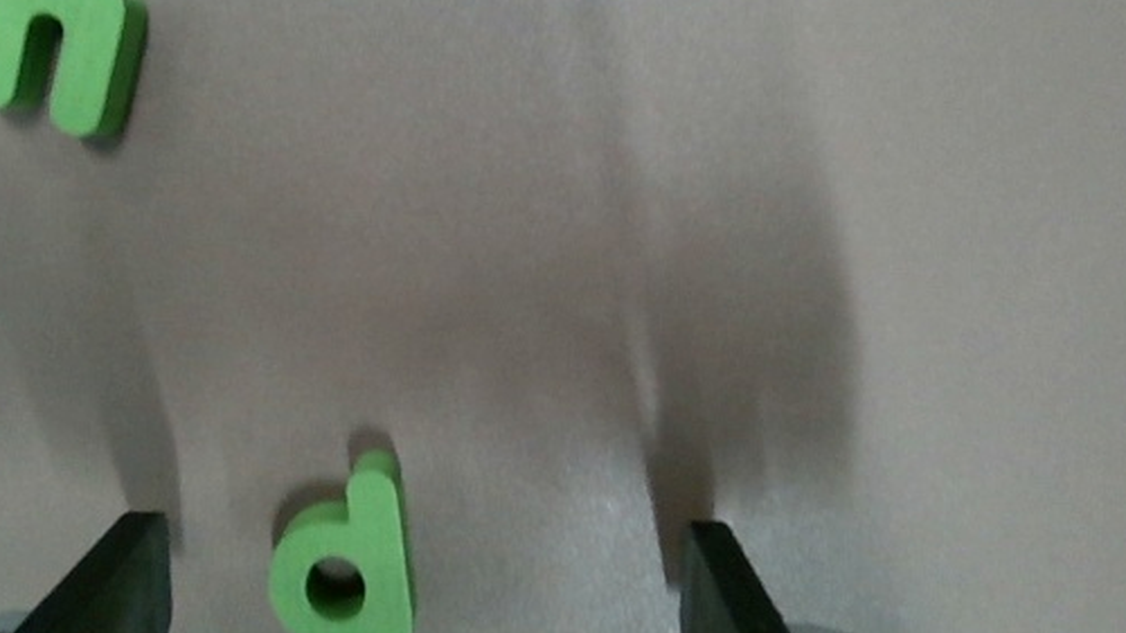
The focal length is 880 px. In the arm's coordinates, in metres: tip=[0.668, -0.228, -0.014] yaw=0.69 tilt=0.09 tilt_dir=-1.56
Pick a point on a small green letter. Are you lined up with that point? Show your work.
Small green letter: at (327, 611)
Going straight down, the gripper lands at: (427, 562)
Offset right in the image ≈ -0.015 m
Offset up in the image ≈ -0.001 m
Image right, in the arm's axes = (cos(yaw), sin(yaw)) = (cos(0.69), sin(0.69)) = (0.771, 0.637)
Image up, in the arm's axes = (-sin(yaw), cos(yaw)) = (-0.637, 0.771)
Move = offset right · image right + offset up · image up = -0.015 · (0.771, 0.637) + (-0.001) · (-0.637, 0.771) = (-0.011, -0.010) m
Target = tip + move = (0.668, -0.228) + (-0.011, -0.010) = (0.657, -0.238) m
Length of the move = √((-0.011)² + (-0.010)²) = 0.015 m
Lined up (within 0.02 m)? 0.015 < 0.02, so yes
